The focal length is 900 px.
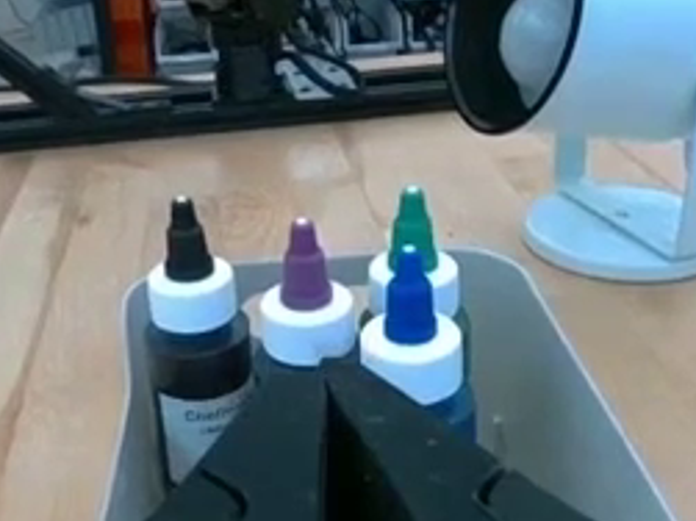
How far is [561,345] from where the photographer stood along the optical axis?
275mm

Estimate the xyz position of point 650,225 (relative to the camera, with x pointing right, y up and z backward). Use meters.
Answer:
(0.157, 0.019, -0.499)

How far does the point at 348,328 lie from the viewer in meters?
0.261

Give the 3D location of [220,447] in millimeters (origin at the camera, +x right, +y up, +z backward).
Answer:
(-11, -16, -79)

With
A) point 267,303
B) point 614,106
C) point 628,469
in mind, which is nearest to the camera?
point 628,469

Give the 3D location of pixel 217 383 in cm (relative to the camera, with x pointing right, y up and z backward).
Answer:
(-4.2, -3.9, -28.4)

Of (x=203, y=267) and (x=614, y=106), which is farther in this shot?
(x=614, y=106)

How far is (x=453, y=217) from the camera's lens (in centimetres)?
55.0

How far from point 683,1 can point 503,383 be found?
199 millimetres

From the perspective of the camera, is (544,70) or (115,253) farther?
(115,253)

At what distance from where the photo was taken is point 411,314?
0.783 feet

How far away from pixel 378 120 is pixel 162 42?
5.819 ft

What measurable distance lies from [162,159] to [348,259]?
36.5cm

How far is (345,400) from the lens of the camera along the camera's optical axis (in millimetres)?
92

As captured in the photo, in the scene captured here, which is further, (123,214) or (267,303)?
(123,214)

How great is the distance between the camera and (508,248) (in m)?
0.514

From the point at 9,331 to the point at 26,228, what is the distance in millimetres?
131

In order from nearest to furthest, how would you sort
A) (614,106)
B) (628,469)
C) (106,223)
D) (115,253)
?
(628,469)
(614,106)
(115,253)
(106,223)

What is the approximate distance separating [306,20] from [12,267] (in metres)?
0.326

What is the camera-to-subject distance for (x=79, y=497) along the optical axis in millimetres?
334

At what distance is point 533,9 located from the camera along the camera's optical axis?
445mm

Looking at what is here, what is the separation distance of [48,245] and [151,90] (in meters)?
0.257

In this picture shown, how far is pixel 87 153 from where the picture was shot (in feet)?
2.219
